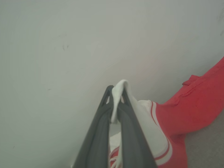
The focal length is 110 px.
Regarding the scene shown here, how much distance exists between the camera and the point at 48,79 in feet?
1.208

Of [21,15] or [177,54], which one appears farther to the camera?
[177,54]

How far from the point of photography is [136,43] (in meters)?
0.391

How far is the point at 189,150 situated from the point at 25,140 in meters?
0.522

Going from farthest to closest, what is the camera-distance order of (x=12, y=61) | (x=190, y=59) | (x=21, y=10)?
(x=190, y=59), (x=12, y=61), (x=21, y=10)

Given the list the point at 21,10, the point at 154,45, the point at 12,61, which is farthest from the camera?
the point at 154,45

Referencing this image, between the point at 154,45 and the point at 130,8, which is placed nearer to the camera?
the point at 130,8

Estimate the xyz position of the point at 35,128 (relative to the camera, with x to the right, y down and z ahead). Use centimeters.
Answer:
(-27.1, 15.9, 42.3)

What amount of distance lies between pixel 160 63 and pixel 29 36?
0.446 meters

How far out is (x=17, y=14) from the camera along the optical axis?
0.289 meters

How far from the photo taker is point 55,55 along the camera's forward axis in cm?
34.7

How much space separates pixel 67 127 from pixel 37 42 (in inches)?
12.38

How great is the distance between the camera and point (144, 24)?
0.373 metres

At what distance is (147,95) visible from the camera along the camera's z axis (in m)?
0.490

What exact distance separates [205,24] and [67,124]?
0.693 metres

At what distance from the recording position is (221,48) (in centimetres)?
50.2

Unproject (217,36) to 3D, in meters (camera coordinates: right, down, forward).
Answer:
(0.493, -0.220, 0.469)

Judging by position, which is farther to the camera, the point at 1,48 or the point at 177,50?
the point at 177,50

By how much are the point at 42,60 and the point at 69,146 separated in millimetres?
363

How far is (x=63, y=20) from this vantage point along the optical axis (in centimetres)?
31.8

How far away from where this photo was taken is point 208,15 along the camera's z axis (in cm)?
41.8

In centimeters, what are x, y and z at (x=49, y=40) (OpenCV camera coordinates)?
(-17.7, -12.5, 32.8)

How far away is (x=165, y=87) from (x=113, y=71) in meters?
0.266
